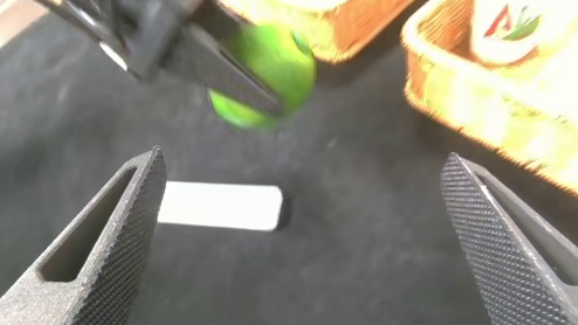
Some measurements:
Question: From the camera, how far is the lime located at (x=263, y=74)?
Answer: 242 millimeters

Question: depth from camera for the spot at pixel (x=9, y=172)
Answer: 467 millimeters

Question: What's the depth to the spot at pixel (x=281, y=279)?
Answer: 294 millimeters

